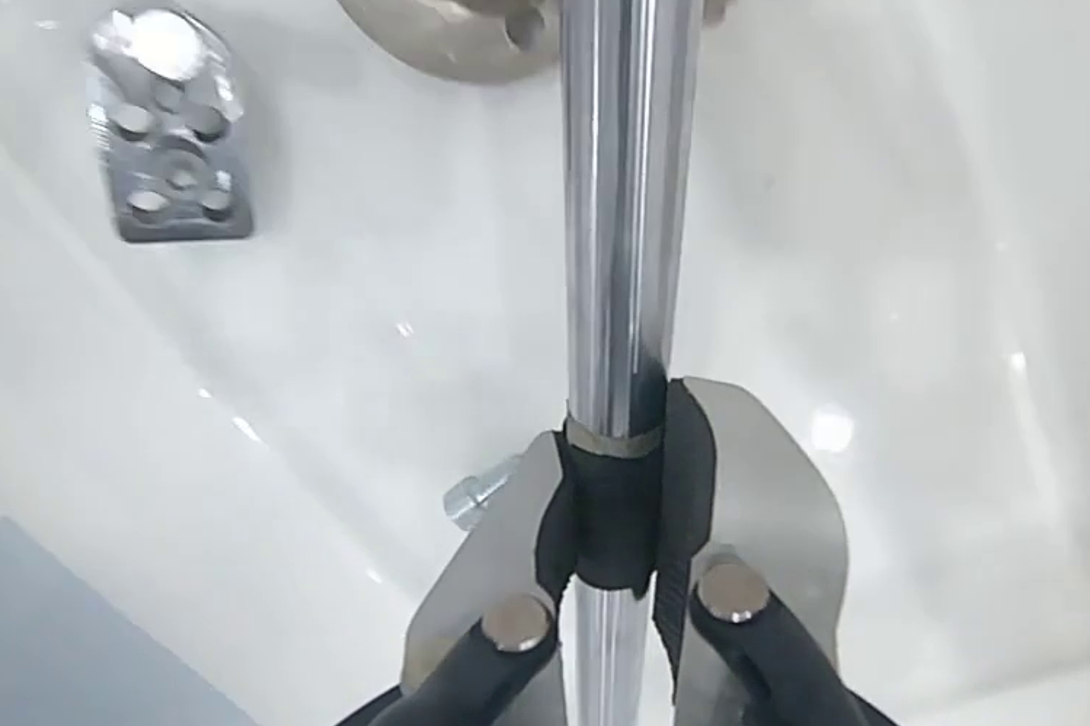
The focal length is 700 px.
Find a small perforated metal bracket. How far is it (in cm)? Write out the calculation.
Position in the image: (170, 130)
Endpoints: (159, 7), (179, 242)
Apparent span = √((179 − 159)² + (242 − 7)²) = 236 px
True span ≈ 4.4 cm
Distance from the camera = focal length × true span / apparent span = 700 × 4.4 / 236 = 13.1 cm
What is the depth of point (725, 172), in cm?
13.6
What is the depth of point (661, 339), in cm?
10.4
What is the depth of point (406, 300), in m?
0.157
